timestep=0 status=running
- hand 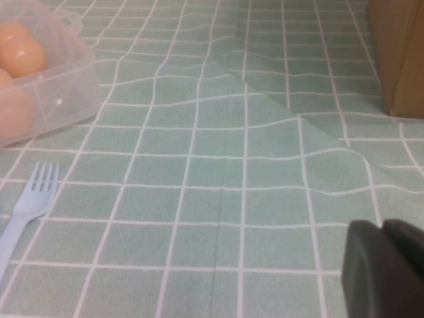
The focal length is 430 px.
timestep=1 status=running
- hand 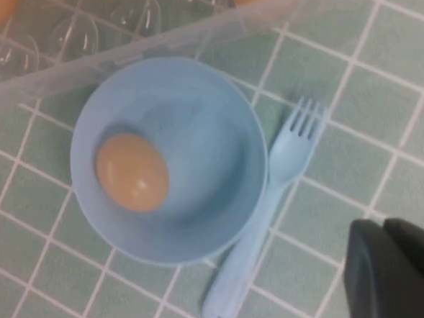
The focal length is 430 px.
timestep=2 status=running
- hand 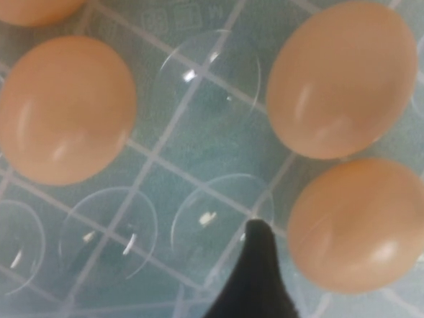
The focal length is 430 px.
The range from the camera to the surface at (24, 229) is 18.7 cm.
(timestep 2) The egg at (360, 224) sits 13.7 cm from the camera.
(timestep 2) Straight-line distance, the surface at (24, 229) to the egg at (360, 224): 13.7 cm.
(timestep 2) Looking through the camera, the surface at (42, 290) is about 19.3 cm away.
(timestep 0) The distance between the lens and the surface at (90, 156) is 36.9 cm.
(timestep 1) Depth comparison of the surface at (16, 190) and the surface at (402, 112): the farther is the surface at (16, 190).
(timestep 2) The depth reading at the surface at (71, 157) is 13.9 cm.
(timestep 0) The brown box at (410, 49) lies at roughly 36.8 cm from the camera.
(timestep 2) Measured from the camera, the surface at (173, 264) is 18.7 cm away.
